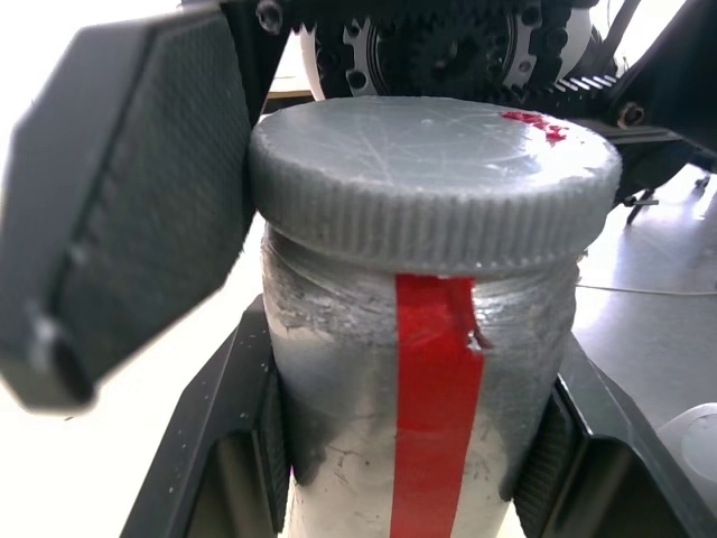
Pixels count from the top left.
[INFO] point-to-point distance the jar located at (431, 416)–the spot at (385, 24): 78 mm.
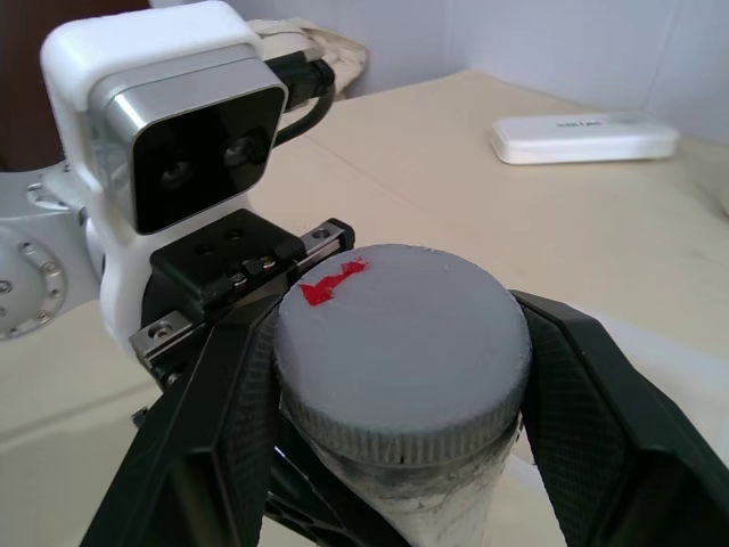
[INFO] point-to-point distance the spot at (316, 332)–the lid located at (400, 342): 16 mm.
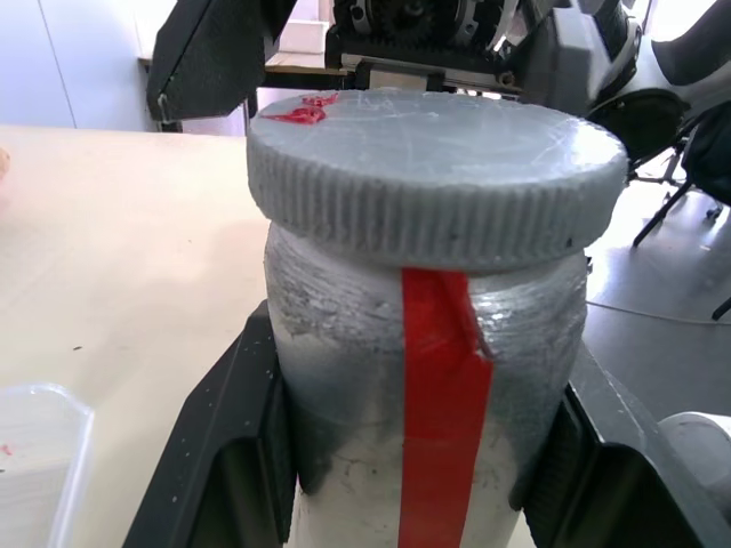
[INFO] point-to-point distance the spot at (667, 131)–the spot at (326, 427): 309 mm.
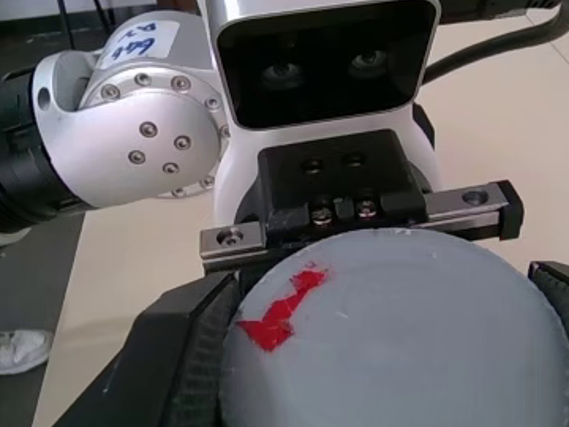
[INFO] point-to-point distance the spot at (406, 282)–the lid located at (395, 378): 16 mm.
